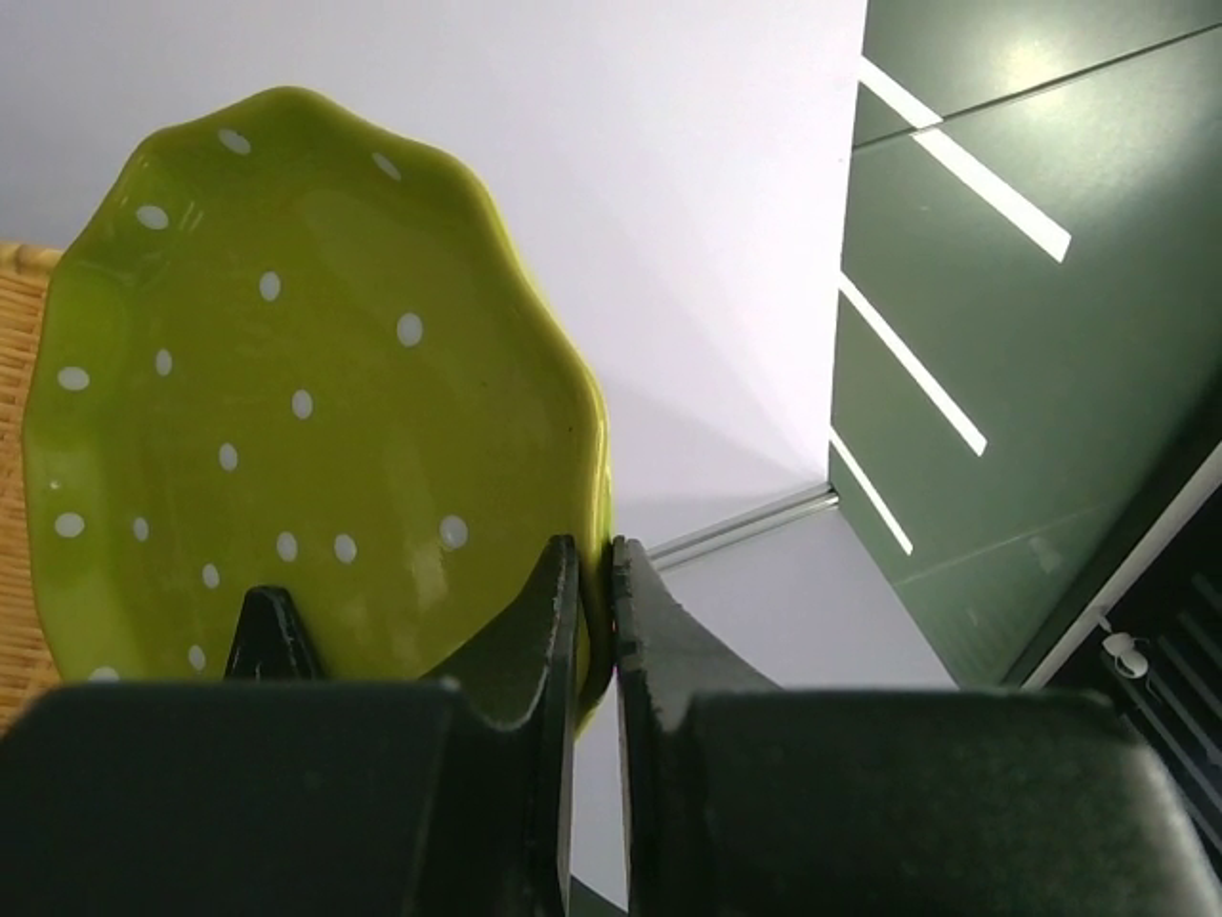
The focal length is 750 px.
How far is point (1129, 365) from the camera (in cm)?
126.0
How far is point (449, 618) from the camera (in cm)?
16.8
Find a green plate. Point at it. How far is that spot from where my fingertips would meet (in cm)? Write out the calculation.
Where the fingertips would meet: pixel (604, 562), depth ≈ 14.9 cm
Green plate: pixel (312, 386), depth ≈ 18.2 cm
Forward = object depth − fingertip depth = 18.2 − 14.9 = 3.3 cm
Right of the fingertips ≈ -7.2 cm
Down from the fingertips ≈ -3.9 cm
Distance = √(forward² + right² + down²) = √(3.3² + (-7.2)² + (-3.9)²) = 8.8 cm
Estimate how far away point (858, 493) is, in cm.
136.2
